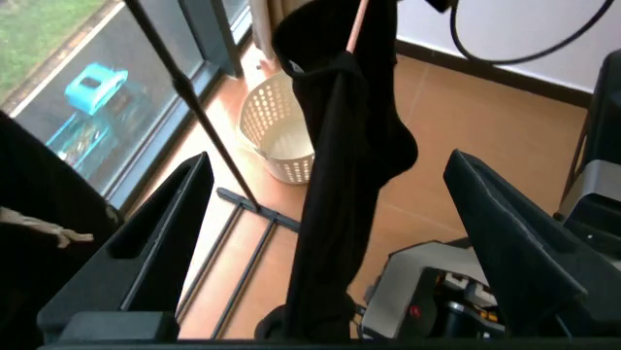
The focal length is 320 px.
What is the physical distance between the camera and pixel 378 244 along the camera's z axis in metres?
1.27

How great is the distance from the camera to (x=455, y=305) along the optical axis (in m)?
0.96

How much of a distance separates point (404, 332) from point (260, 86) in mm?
986

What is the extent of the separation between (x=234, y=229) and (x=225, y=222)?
0.06 m

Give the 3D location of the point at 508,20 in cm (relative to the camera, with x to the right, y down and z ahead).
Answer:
(84.1, -64.7, 130.6)

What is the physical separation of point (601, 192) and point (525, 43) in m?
1.27

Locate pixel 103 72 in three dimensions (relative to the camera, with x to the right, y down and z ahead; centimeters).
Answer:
(-74.4, -37.6, 114.0)

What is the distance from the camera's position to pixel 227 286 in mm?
1252

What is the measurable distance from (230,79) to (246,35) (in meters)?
0.27

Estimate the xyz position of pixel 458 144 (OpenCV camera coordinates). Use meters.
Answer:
(0.684, -0.142, 1.426)

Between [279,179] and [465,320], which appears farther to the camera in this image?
[279,179]

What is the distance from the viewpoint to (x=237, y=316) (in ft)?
3.92

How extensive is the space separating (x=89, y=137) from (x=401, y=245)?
128.7cm

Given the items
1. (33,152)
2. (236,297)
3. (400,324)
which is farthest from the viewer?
(236,297)

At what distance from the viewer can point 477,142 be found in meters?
1.42

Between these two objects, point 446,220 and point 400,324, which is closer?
point 400,324

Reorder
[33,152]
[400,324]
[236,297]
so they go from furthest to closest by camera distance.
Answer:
[236,297] > [400,324] > [33,152]

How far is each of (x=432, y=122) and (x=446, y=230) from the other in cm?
52.2

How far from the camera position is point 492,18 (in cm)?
133.8

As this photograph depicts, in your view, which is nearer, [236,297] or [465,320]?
[465,320]

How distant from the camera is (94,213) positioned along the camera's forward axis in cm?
58.9

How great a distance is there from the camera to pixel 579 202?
392 mm

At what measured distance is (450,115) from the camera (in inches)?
58.76
